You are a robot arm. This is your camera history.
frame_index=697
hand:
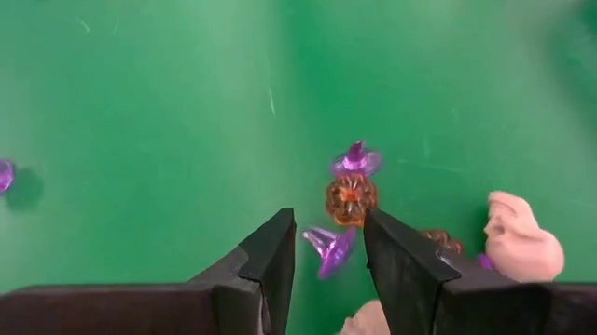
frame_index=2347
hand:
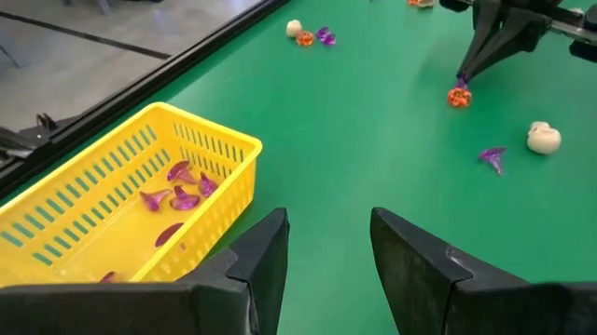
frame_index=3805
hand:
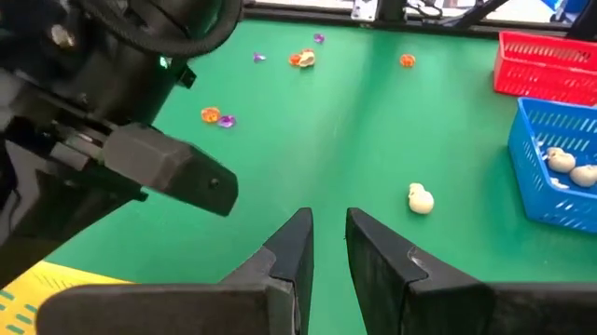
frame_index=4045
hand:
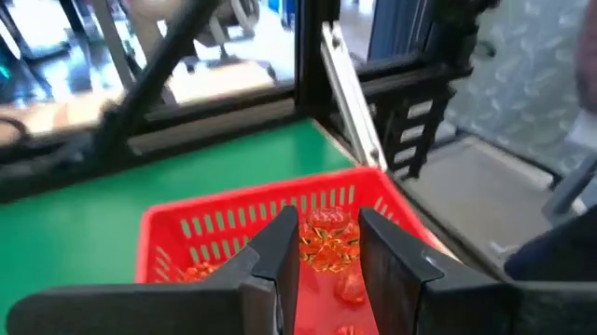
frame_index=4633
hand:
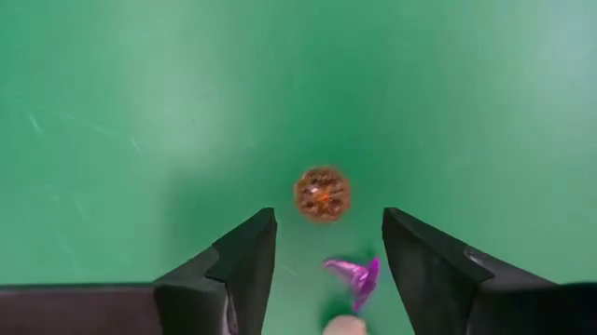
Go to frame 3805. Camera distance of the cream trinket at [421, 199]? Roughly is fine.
That's 29 cm.
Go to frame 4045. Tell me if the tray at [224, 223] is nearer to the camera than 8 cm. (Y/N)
N
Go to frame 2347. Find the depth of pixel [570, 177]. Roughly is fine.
Close to 23 cm.
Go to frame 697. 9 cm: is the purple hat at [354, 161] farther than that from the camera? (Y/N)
Y
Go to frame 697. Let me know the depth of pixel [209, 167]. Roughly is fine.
It's roughly 15 cm from the lens.
